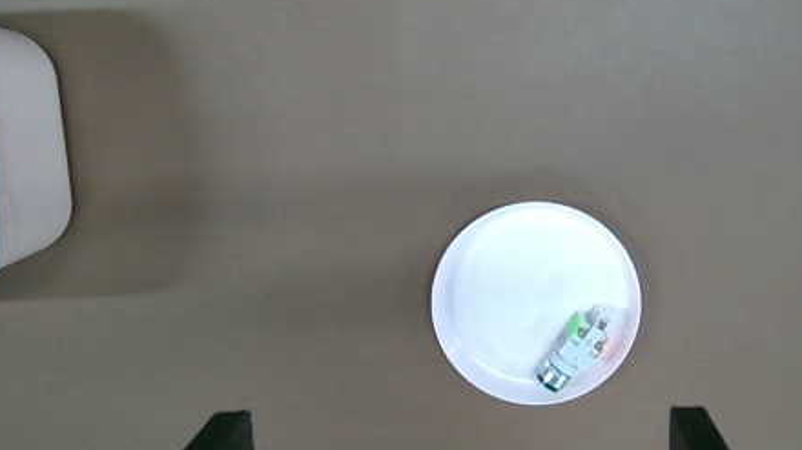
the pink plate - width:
18.6cm.
